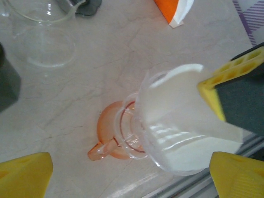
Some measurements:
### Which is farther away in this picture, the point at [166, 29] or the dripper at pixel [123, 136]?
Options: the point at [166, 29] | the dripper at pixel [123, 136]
the point at [166, 29]

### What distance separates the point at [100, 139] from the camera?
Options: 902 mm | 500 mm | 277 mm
277 mm

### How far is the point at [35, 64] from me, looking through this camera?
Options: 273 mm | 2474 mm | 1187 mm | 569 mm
273 mm

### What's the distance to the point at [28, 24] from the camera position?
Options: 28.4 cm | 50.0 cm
28.4 cm

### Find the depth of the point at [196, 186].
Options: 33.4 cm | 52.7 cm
33.4 cm

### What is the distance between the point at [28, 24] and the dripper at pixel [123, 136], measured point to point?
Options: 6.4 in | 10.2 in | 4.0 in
10.2 in

